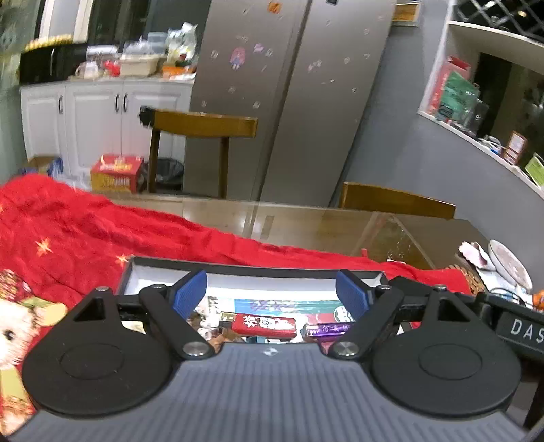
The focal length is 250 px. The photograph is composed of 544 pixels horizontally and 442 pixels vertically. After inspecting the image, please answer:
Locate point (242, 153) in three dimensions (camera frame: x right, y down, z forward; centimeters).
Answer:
(-15.9, -32.1, 131.2)

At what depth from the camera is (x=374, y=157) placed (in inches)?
52.73

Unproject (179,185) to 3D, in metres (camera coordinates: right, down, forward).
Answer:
(-0.557, -0.174, 1.457)

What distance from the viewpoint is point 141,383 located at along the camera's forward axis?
0.042 meters

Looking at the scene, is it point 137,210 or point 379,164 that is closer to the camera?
point 137,210

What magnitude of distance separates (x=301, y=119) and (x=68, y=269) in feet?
4.071

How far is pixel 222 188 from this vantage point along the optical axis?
3.688 feet

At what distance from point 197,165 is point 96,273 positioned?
111.5cm

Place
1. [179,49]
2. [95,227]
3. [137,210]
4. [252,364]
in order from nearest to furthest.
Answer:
[252,364] → [95,227] → [137,210] → [179,49]

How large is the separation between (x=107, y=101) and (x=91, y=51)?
56.3 cm

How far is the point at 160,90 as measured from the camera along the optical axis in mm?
1316

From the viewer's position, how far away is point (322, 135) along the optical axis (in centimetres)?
135.1

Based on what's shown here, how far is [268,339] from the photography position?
0.808 ft

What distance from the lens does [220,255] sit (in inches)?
12.66

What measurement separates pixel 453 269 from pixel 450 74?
2.953 feet

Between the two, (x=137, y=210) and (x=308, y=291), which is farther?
(x=137, y=210)

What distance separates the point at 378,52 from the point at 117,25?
190.5 cm

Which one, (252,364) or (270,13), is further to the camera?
(270,13)

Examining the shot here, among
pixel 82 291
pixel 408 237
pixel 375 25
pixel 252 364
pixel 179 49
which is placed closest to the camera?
pixel 252 364

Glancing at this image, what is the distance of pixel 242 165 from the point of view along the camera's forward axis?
1.354 meters

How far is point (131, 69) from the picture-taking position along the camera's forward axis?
1242 millimetres

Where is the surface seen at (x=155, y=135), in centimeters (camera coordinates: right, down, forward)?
(-46.8, -31.5, 91.1)

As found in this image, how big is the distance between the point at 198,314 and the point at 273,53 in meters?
1.171
